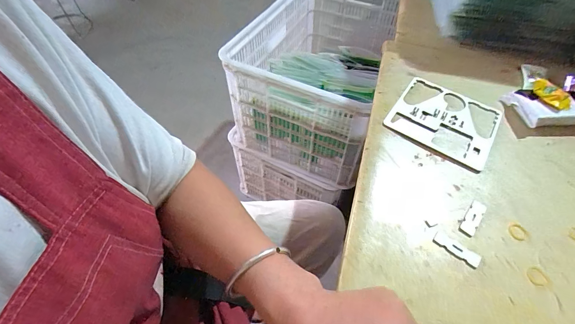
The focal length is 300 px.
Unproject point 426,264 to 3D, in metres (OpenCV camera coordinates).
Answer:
(0.151, 0.111, 0.324)

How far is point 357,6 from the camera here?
1066 mm

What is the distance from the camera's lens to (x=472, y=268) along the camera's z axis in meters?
0.323

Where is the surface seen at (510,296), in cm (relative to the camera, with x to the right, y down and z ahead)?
(22.8, 13.8, 30.5)

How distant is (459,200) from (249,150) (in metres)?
0.675

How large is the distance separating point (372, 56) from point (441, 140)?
0.638m

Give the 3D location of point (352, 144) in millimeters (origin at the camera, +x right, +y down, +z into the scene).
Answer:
(158, -43, 725)

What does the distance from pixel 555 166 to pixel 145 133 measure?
526mm

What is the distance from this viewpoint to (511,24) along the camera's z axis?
1.887 feet

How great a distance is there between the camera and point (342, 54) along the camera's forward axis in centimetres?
101.0

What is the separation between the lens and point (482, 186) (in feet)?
1.264

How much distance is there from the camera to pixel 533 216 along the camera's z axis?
36.4 cm

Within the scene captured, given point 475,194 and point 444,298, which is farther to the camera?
point 475,194

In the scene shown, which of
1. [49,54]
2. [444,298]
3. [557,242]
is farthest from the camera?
[557,242]

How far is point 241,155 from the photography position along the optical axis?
1.005 meters

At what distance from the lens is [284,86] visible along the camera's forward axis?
2.248ft

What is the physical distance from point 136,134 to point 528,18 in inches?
27.61

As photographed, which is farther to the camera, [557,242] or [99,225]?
[557,242]

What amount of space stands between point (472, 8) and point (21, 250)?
2.358 ft

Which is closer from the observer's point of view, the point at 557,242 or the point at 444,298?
the point at 444,298

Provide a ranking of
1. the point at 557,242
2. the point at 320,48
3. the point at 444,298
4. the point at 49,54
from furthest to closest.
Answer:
the point at 320,48 > the point at 557,242 > the point at 444,298 > the point at 49,54

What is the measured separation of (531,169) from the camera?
0.410m

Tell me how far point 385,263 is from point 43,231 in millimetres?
297
